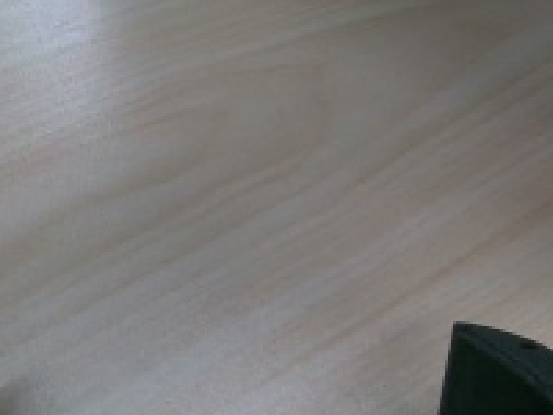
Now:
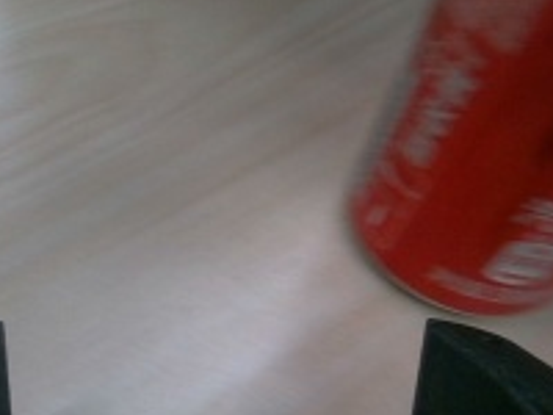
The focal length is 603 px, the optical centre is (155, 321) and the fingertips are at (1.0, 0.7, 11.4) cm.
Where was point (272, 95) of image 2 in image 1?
[480, 161]
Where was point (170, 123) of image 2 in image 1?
[356, 195]
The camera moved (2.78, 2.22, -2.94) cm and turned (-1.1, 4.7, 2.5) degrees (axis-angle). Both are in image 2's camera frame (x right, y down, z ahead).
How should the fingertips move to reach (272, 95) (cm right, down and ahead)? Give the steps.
In image 1: (480, 161)
Lens distortion: small
With the camera's turn undone = (480, 161) rotated by (1.1, -4.7, -2.5) degrees = (413, 142)
Disparity in x = 413 - 272 = 141 px
Pixels from centre = 413 - 155 = 258 px
Depth = (focal length × move right - pixels from centre × move ahead) / disparity = (603 × 2.78 - 258 × (-2.94)) / 141 = (1676.34 - (-758.52)) / 141 = 2434.86 / 141 = 17.3 cm
Right of the camera = (x - centre x) × depth / focal length = (272 - 155) × 17.3 / 603 = 3.4 cm
Down from the camera = (y - centre y) × depth / focal length = (95 - 321) × 17.3 / 603 = -6.5 cm
Offset = (right, down, depth) - fingertips = (3.4, -6.5, 17.3) - (1.0, 0.7, 11.4) = (2.4, -7.2, 5.9) cm
Between the fingers? no
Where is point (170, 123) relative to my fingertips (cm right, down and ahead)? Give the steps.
In image 1: (356, 195)
Lens distortion: small
With the camera's turn undone = (356, 195) rotated by (1.1, -4.7, -2.5) degrees = (297, 178)
Disparity in x = 297 - 170 = 127 px
Pixels from centre = 297 - 155 = 142 px
Depth = (focal length × move right - pixels from centre × move ahead) / disparity = (603 × 2.78 - 142 × (-2.94)) / 127 = (1676.34 - (-417.48)) / 127 = 2093.82 / 127 = 16.5 cm
Right of the camera = (x - centre x) × depth / focal length = (170 - 155) × 16.5 / 603 = 0.4 cm
Down from the camera = (y - centre y) × depth / focal length = (123 - 321) × 16.5 / 603 = -5.4 cm
Offset = (right, down, depth) - fingertips = (0.4, -5.4, 16.5) - (1.0, 0.7, 11.4) = (-0.6, -6.1, 5.1) cm
Between the fingers? no
